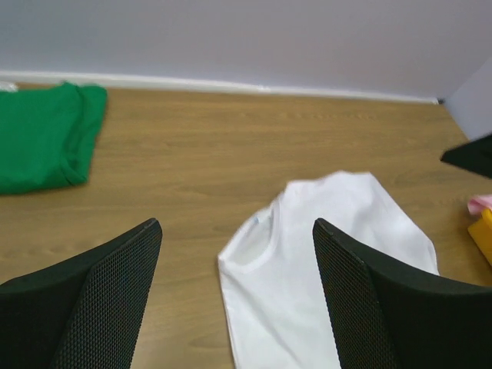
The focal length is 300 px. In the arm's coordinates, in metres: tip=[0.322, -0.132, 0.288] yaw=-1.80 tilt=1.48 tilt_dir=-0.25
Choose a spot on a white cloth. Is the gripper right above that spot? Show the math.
White cloth: pixel (279, 324)
Where the gripper would land: (184, 326)
Offset right in the image ≈ 0.122 m
Offset up in the image ≈ 0.007 m
Image right, in the arm's axes = (cos(yaw), sin(yaw)) = (cos(-1.80), sin(-1.80)) = (-0.227, -0.974)
Image up, in the arm's axes = (-sin(yaw), cos(yaw)) = (0.974, -0.227)
Move = offset right · image right + offset up · image up = 0.122 · (-0.227, -0.974) + 0.007 · (0.974, -0.227) = (-0.021, -0.120) m
Target = tip + move = (0.322, -0.132) + (-0.021, -0.120) = (0.301, -0.252) m
Length of the move = √((-0.021)² + (-0.120)²) = 0.122 m
Lined up (within 0.02 m)? 0.122 ≥ 0.02, so no
